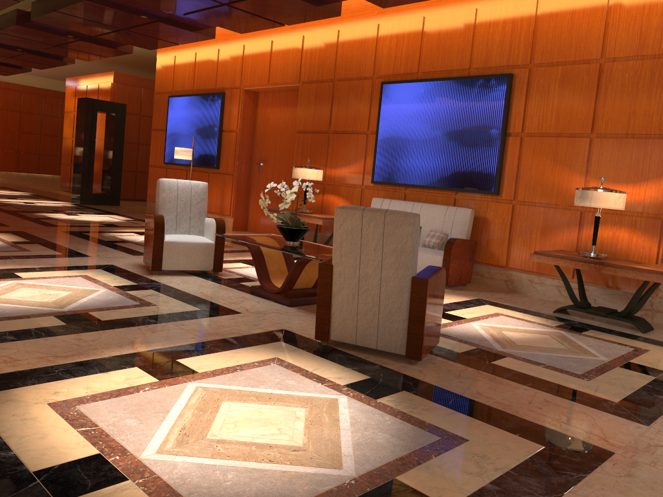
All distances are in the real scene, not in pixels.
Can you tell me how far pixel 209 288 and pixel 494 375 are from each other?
9.29ft

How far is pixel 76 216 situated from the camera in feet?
35.2

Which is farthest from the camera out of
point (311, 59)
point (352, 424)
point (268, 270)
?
point (311, 59)

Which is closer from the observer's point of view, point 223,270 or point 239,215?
point 223,270

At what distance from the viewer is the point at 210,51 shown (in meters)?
11.2

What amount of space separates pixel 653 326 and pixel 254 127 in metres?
7.53

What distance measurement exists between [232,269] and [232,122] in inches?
193

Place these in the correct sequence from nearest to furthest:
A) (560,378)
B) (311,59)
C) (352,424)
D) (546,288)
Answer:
(352,424)
(560,378)
(546,288)
(311,59)

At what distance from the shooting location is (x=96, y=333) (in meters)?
3.65

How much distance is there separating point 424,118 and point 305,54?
273cm

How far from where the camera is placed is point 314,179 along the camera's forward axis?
27.1 feet

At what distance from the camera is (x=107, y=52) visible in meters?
11.7

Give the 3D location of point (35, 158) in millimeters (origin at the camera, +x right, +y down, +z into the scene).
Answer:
(-12086, -2728, 23460)

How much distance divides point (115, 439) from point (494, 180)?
562 centimetres

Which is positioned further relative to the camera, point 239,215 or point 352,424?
point 239,215

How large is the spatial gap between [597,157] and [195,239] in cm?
437

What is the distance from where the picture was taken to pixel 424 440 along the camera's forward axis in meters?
2.55

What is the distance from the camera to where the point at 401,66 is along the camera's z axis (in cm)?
799

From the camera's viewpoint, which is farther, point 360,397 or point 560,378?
point 560,378

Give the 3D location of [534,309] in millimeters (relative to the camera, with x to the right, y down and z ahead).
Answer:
(2075, 860, 5866)

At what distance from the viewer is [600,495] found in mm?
2216

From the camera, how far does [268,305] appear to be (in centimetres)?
489

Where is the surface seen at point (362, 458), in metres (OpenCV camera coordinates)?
(0.13, 0.95, 2.33)
